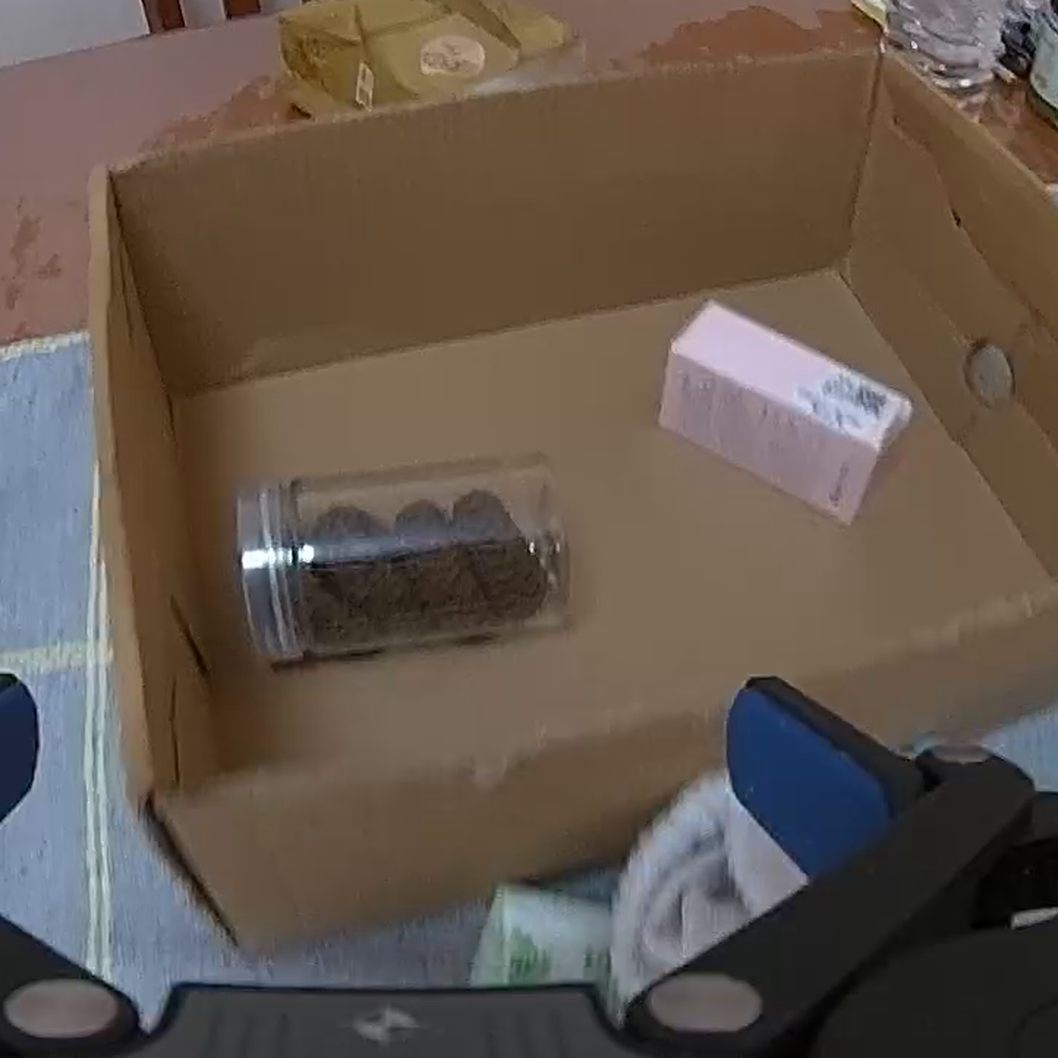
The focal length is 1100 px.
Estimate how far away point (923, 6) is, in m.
0.450
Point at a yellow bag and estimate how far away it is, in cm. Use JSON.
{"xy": [419, 38], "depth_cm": 45.7}
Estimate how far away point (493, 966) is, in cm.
23.3
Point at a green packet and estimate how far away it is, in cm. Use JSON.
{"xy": [544, 932], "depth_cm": 23.7}
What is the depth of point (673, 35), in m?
0.573
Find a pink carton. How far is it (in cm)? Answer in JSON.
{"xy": [786, 412], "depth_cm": 32.6}
